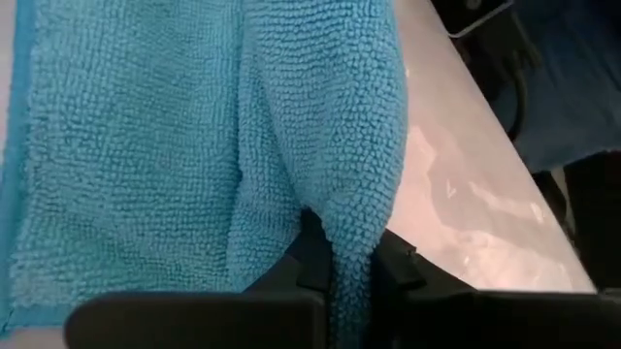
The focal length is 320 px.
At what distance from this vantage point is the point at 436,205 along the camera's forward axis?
0.529ft

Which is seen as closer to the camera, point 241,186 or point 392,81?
point 392,81

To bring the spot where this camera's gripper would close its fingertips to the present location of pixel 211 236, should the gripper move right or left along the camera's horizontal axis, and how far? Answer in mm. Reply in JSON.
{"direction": "left", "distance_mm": 45}

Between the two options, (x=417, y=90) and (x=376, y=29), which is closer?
(x=376, y=29)

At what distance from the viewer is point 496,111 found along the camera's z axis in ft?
0.680

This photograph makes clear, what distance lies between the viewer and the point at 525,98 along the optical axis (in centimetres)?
20.2

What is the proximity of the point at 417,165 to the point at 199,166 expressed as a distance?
10.7 cm

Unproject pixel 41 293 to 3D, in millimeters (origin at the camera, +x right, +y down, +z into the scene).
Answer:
(-72, 31, 83)

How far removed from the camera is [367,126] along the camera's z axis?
0.082m

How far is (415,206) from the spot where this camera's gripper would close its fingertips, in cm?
6.1

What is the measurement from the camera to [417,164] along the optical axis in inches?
6.35

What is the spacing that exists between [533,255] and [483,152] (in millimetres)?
69

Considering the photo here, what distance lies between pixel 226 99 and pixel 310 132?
42mm

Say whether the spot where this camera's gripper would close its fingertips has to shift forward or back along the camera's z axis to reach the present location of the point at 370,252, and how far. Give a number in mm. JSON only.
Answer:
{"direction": "back", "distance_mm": 32}

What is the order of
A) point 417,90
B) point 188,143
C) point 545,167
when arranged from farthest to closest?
point 545,167, point 417,90, point 188,143

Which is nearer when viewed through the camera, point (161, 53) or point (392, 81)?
point (392, 81)

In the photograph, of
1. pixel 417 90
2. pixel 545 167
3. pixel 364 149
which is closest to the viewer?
pixel 364 149

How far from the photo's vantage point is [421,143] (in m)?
0.166

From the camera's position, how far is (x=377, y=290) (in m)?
0.073

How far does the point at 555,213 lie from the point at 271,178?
212mm

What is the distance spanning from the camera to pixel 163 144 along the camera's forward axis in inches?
4.15

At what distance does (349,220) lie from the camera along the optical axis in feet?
0.260

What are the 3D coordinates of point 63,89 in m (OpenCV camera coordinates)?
(-0.074, -0.026, 0.092)

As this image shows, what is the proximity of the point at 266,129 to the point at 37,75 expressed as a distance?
0.068 metres

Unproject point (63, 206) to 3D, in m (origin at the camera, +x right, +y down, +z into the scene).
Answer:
(-0.071, 0.009, 0.089)

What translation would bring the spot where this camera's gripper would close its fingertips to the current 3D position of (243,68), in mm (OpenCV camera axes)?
(-36, -59, 7)

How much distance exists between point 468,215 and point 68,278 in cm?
17.4
